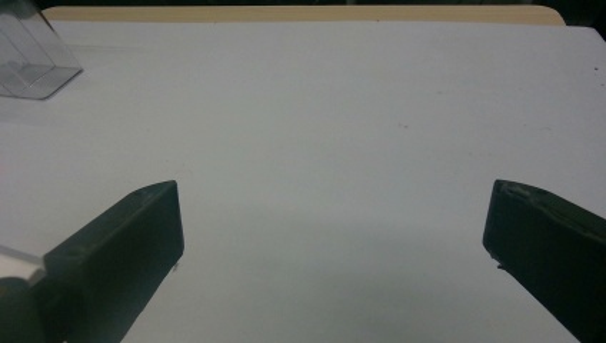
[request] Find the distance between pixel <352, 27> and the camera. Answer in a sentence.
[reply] I'd estimate 0.331 m.
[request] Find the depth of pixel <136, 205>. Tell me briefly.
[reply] Estimated at 0.073 m.
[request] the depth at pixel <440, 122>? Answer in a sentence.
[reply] I'd say 0.223 m.
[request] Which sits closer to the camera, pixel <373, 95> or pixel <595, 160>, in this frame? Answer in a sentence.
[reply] Pretty sure it's pixel <595, 160>.
